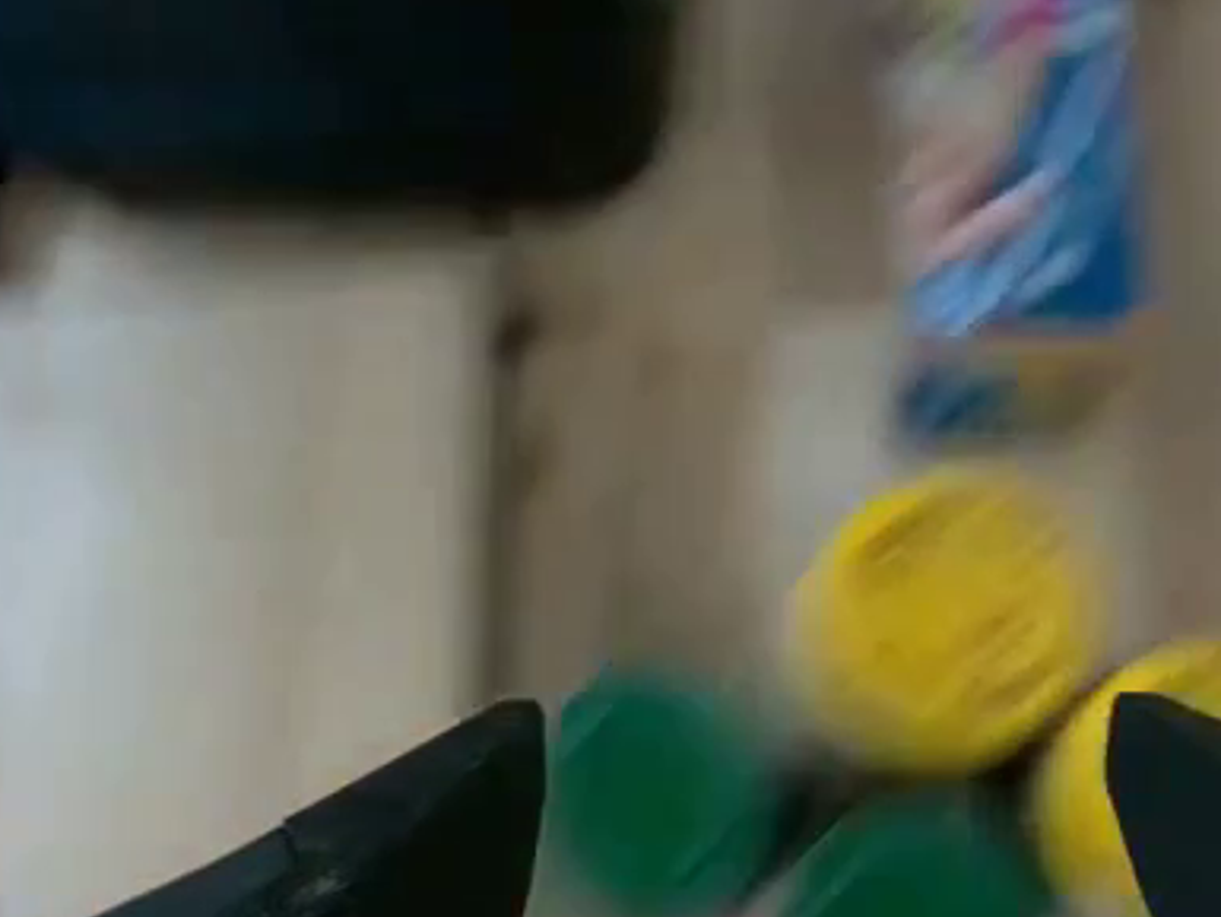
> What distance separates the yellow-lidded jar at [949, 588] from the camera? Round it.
It's about 19cm away.
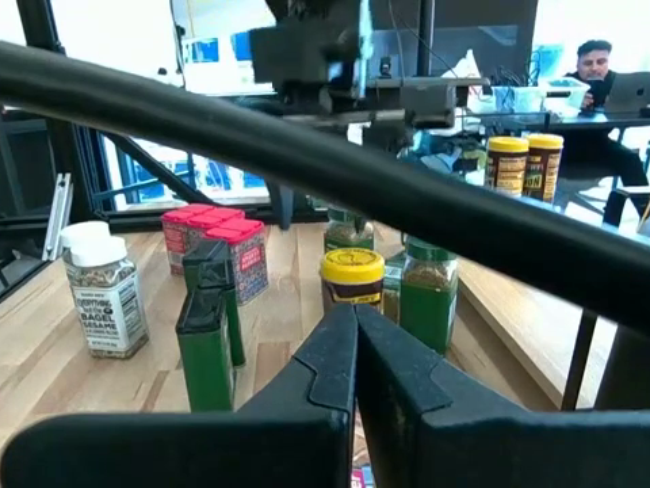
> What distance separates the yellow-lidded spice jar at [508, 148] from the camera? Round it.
It's about 55cm away.
